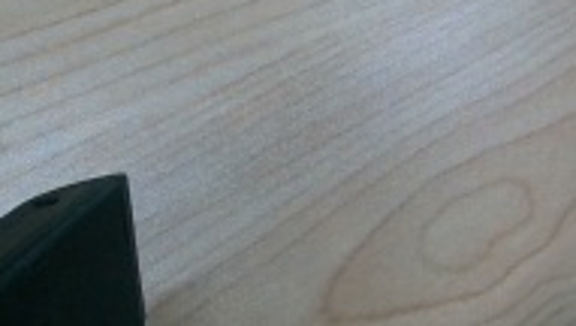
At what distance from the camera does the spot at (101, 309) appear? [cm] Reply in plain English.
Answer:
In camera coordinates, the spot at (101, 309) has a depth of 8.1 cm.
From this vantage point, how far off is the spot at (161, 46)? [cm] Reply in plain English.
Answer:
In this image, the depth of the spot at (161, 46) is roughly 12.8 cm.
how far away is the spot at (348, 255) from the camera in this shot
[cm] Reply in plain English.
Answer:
In this image, the depth of the spot at (348, 255) is roughly 11.2 cm.
